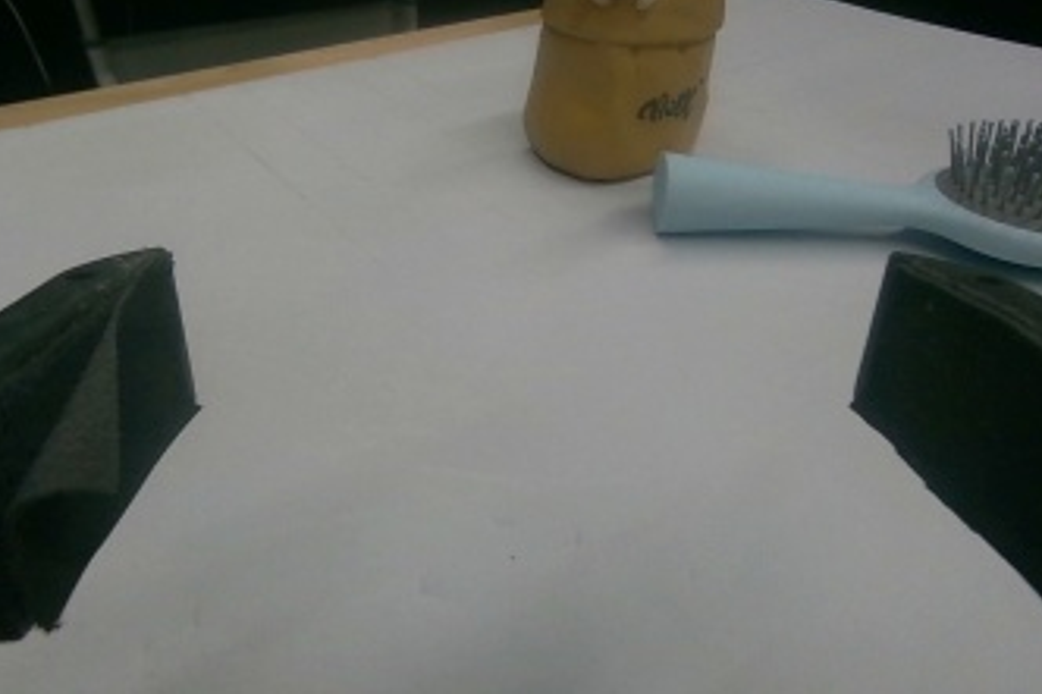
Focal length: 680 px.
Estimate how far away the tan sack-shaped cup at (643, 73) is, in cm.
29.7
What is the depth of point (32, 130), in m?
0.34
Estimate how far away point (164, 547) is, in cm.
15.3
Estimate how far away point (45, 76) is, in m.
1.36
